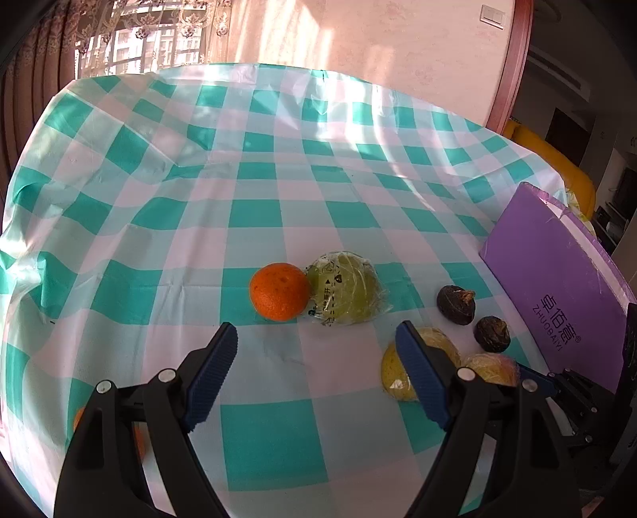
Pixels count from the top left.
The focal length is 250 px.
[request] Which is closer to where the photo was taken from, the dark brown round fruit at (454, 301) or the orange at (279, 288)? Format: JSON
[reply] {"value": "orange"}
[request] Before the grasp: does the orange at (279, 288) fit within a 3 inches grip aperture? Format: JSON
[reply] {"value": true}
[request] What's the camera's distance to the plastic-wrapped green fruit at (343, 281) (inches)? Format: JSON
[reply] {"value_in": 6.6}
